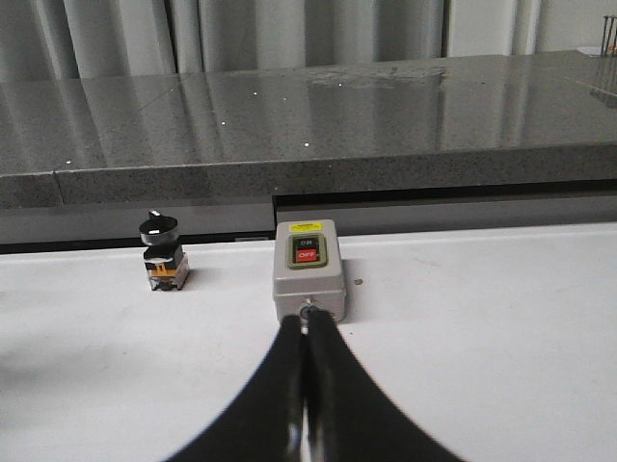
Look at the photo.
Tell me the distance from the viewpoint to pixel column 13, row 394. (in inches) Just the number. 13.8
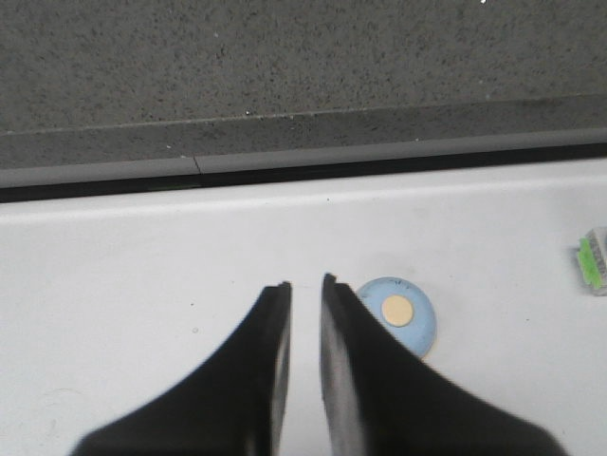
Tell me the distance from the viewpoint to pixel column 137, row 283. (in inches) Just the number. 13.9
